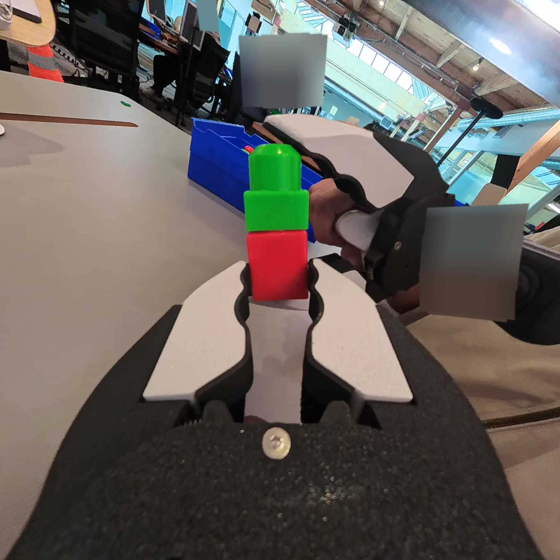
### how far away is the grey table near (x=91, y=212) from the camera in this shot
Report lengths in mm.
278mm

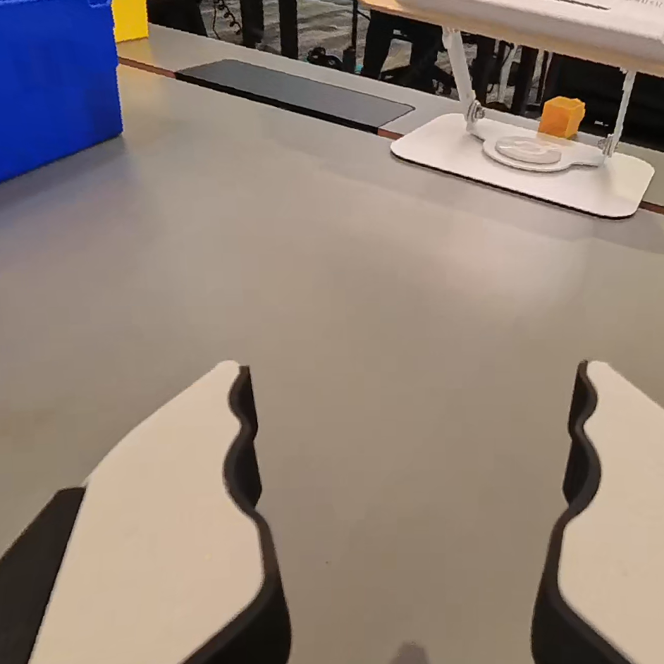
### how far away is the white stand near (x=525, y=159) from the camera in this shot
Report lengths in mm.
519mm

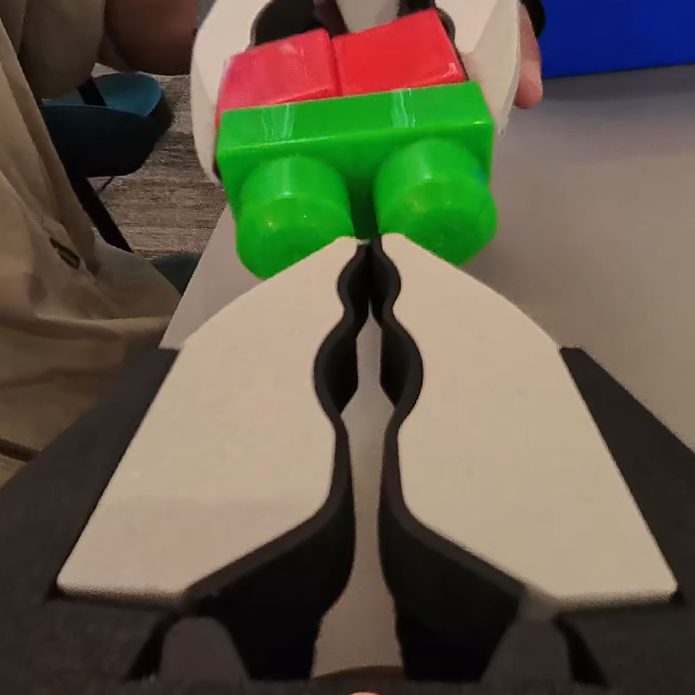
### how far away is the spot at (x=79, y=525) from the camera in this shot
Report lengths in mm.
73mm

